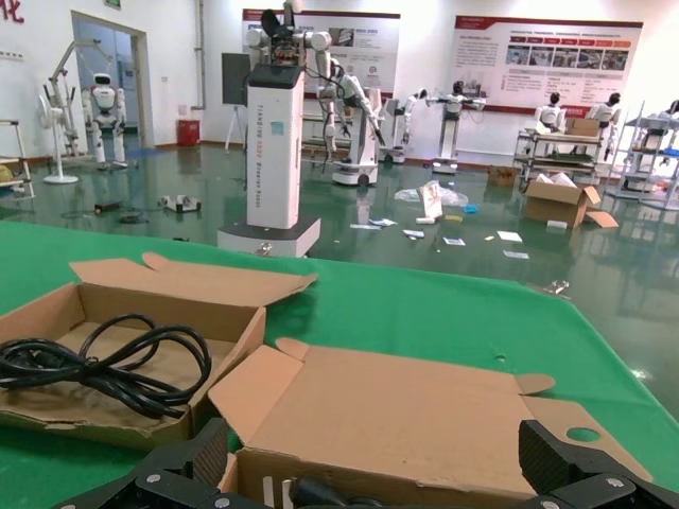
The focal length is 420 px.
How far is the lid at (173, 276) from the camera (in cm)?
57.7
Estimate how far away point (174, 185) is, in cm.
498.0
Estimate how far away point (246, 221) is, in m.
2.744
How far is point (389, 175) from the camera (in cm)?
664.0
